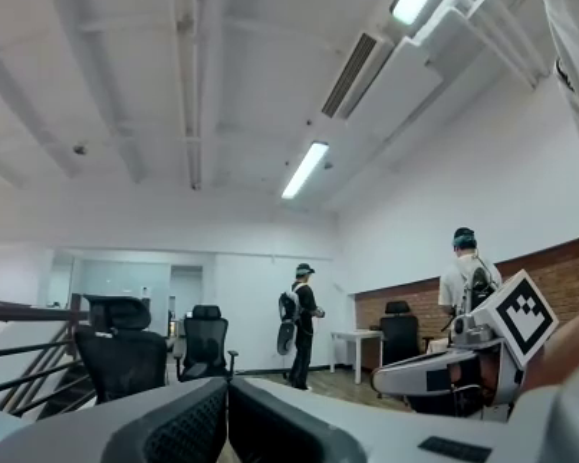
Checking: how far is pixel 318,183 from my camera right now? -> 411 centimetres
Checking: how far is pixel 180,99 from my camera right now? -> 219 centimetres
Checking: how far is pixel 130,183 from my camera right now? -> 349 centimetres
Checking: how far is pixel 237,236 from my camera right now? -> 393 centimetres
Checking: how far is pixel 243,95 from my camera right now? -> 248 centimetres
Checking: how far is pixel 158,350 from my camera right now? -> 68 centimetres
